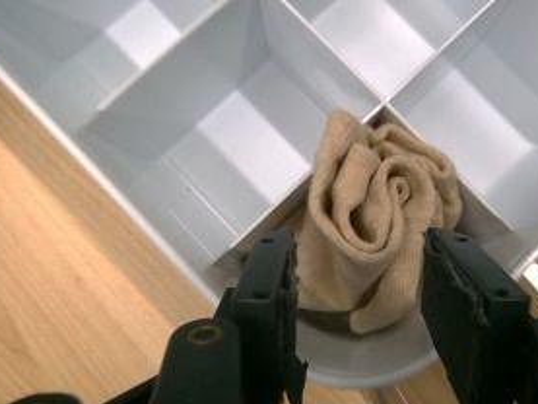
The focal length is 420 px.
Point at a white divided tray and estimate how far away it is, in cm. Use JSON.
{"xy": [185, 92], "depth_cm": 16.4}
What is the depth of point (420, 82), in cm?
16.2
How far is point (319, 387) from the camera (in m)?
0.186
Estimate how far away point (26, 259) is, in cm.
18.6
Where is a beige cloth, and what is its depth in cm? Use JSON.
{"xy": [385, 185], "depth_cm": 12.3}
